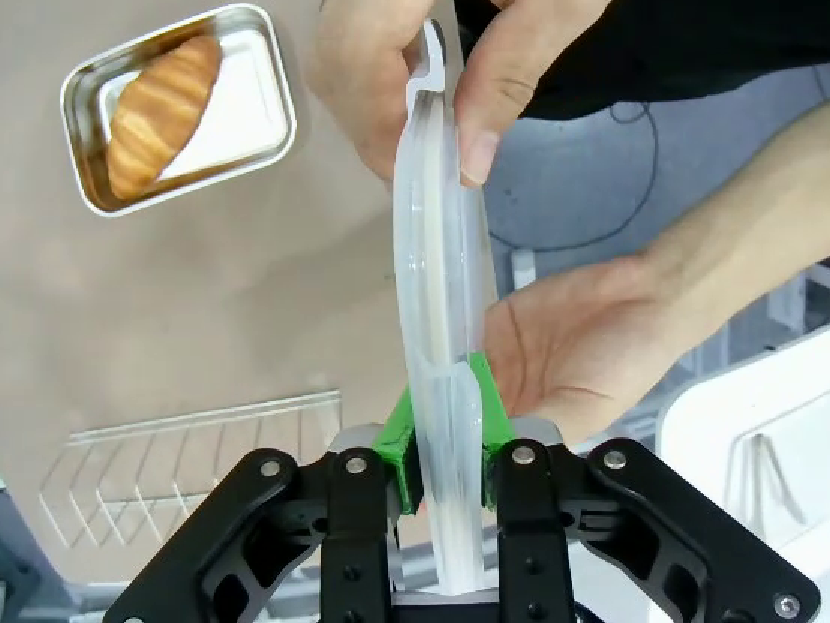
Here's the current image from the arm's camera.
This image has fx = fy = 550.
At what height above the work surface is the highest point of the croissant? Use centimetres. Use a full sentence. Measured up from the work surface, the highest point of the croissant is at 5 cm.
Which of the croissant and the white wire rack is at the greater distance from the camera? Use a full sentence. Of the croissant and the white wire rack, the one sitting further away is the white wire rack.
